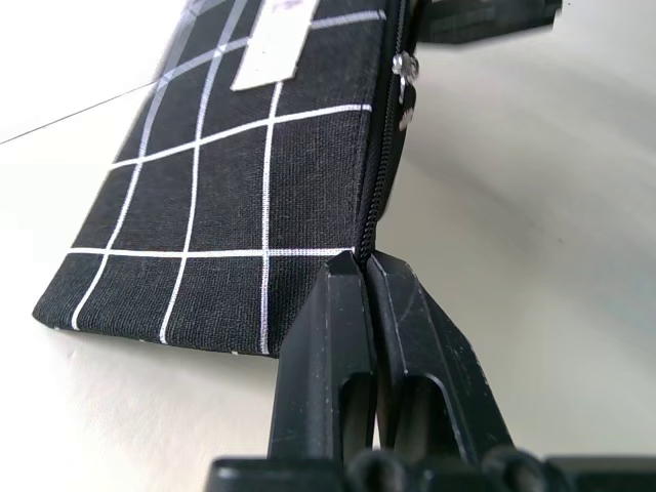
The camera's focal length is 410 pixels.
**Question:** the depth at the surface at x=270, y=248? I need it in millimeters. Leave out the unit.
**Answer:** 121

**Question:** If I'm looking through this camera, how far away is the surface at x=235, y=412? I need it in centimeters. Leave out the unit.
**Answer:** 13.6

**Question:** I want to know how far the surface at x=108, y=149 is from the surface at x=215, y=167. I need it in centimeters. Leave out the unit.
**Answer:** 7.4

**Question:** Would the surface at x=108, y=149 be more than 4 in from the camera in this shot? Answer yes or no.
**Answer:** Yes.

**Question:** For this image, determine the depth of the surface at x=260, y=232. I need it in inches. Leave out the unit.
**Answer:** 4.9

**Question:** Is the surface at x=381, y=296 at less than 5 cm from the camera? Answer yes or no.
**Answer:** No.

